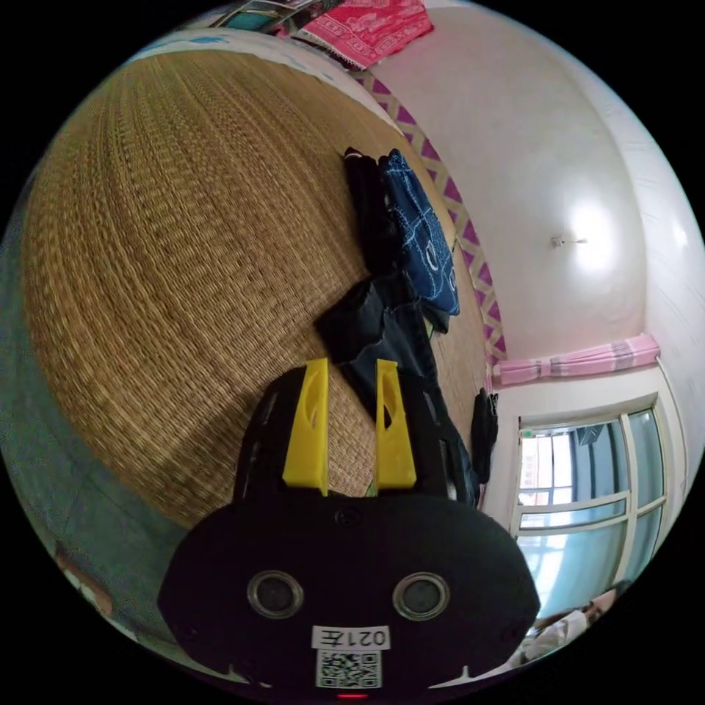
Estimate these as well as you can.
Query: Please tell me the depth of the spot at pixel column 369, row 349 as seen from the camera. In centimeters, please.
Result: The distance between the lens and the spot at pixel column 369, row 349 is 26.1 cm.
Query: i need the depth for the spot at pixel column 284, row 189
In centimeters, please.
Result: The z-distance from the camera to the spot at pixel column 284, row 189 is 19.6 cm.
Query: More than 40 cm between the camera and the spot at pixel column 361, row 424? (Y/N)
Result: N.
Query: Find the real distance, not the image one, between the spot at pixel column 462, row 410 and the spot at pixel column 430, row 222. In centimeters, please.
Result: The real-world distance between the spot at pixel column 462, row 410 and the spot at pixel column 430, row 222 is approximately 64.6 cm.
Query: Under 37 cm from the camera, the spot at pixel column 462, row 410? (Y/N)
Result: N.
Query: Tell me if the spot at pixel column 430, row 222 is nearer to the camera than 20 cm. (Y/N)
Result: N.
